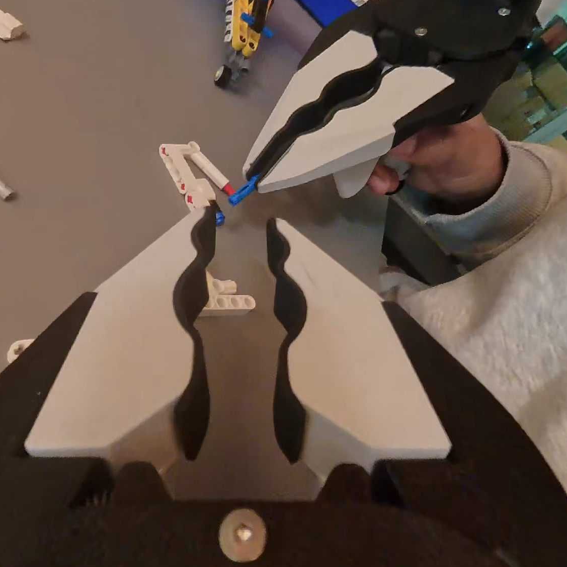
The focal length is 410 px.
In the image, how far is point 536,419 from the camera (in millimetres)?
212

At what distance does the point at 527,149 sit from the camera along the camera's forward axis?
307 millimetres

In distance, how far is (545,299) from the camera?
240mm

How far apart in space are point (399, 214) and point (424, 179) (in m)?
0.182

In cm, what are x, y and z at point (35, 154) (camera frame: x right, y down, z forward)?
(-10.8, -5.7, 16.4)

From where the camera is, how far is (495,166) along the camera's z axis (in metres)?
0.277

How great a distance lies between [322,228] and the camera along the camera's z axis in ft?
0.948

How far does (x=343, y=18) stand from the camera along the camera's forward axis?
0.213 m

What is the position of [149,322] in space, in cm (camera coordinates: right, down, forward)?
(-2.9, 0.8, 8.6)

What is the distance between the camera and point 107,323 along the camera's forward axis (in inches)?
3.33

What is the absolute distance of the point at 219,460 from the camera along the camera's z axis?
159 millimetres

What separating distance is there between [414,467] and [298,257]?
0.059 metres

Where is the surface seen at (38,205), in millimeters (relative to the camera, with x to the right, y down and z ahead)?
(-100, -32, 155)

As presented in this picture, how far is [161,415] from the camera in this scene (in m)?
0.068
